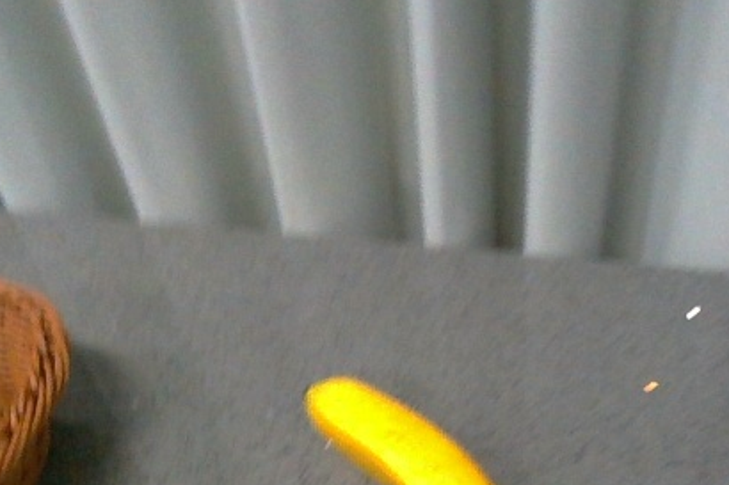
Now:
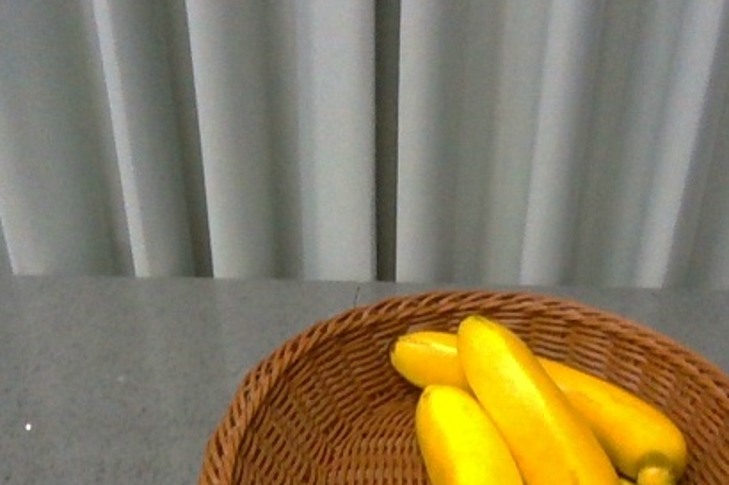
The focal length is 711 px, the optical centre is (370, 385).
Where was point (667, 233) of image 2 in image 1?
out of view
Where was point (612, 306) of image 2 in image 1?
out of view
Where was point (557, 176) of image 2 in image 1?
out of view
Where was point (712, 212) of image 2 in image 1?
out of view
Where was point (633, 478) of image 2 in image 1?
out of view
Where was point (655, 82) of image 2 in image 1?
out of view
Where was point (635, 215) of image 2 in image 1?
out of view
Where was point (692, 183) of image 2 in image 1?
out of view
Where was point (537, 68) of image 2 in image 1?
out of view
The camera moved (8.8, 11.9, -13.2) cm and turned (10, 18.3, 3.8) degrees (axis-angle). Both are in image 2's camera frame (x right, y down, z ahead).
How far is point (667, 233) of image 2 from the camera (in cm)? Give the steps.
In image 1: out of view, so can't triangulate
Depth by eye ≈ 63.2 cm
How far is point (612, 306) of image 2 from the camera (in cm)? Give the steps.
In image 1: out of view, so can't triangulate
Depth by eye ≈ 60.6 cm
